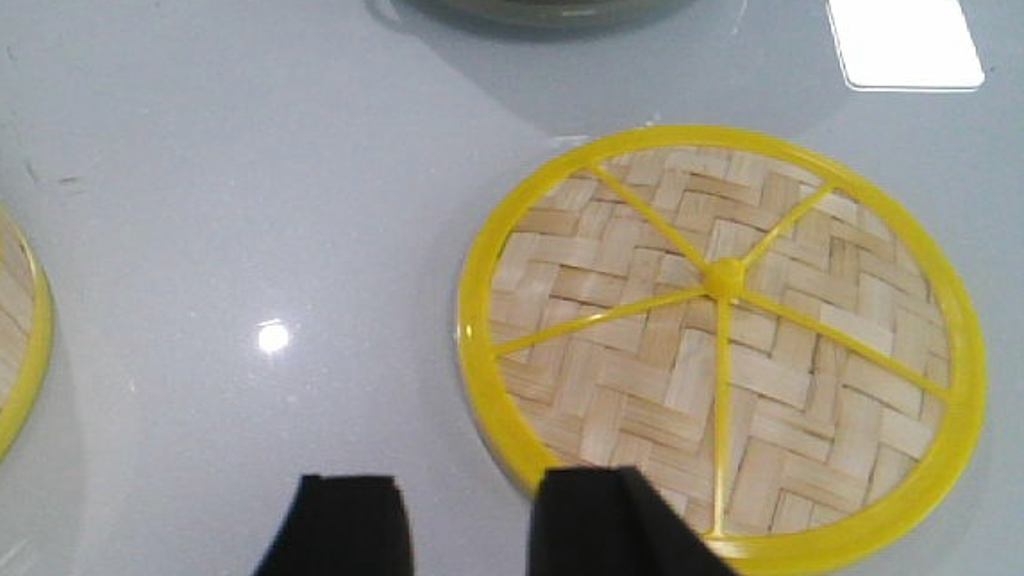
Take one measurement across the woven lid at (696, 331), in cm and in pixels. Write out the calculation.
Physical size ≈ 21.8 cm
Edge pixels: (474, 243), (973, 440)
Size in pixels = √((973 - 474)² + (440 - 243)²) = 536 px
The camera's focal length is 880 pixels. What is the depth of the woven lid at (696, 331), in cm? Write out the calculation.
Distance from the camera = focal length · physical size / size in pixels = 880 · 21.8 / 536 = 35.8 cm
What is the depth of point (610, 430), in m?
0.347
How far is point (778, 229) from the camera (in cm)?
38.5
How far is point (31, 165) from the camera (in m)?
0.463
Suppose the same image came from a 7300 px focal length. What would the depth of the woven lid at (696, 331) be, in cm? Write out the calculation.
Distance from the camera = focal length · physical size / size in pixels = 7300 · 21.8 / 536 = 296.9 cm
